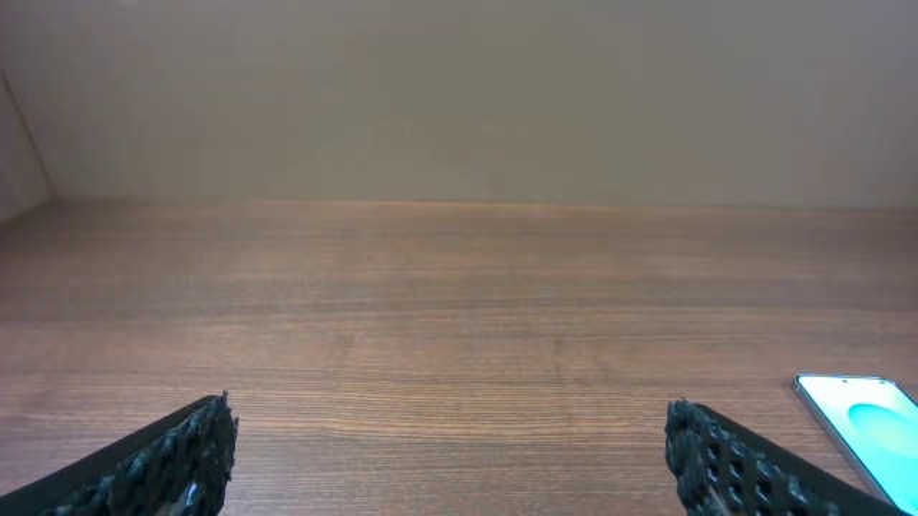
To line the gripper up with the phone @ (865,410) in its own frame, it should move 28 cm right and 16 cm down.
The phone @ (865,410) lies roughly 36 cm from the fingertips.
